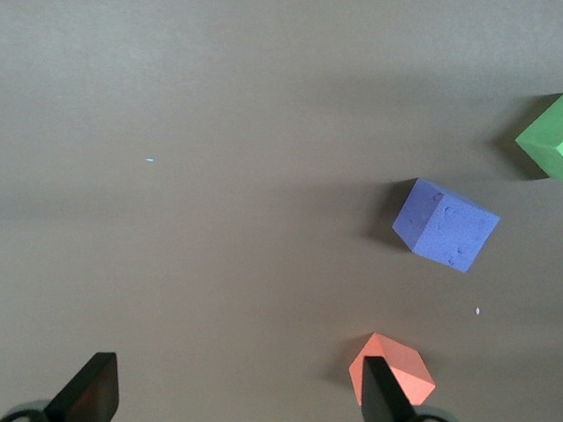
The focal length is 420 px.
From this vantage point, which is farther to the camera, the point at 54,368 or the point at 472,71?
the point at 54,368

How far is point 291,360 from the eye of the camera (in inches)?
19.70

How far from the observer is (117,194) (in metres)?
0.424

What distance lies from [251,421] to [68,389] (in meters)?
0.468

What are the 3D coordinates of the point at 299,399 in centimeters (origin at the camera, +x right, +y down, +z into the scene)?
(2.2, 23.9, 52.1)

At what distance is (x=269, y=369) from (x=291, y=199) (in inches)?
8.64

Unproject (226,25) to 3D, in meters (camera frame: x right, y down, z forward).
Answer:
(-0.050, -0.168, 0.376)

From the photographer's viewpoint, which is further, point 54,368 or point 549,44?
point 54,368

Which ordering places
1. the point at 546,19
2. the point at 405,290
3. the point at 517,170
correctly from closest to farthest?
1. the point at 546,19
2. the point at 517,170
3. the point at 405,290

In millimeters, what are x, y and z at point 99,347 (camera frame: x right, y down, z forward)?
(-218, 163, 485)

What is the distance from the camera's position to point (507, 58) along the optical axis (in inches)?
15.61

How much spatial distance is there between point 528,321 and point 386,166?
0.263 metres

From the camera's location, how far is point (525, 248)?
0.463 meters

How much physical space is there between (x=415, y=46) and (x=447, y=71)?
39 millimetres

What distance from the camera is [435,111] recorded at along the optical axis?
410 millimetres

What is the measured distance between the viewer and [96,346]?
1.588 ft

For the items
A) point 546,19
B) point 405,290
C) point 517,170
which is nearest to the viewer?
point 546,19

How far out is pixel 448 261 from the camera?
39.5 cm

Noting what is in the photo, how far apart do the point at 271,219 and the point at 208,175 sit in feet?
0.260

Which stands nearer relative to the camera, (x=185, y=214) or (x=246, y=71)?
(x=246, y=71)

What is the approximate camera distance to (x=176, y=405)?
1.697ft

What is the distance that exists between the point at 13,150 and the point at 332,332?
39.4cm

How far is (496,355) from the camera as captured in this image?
1.669 ft
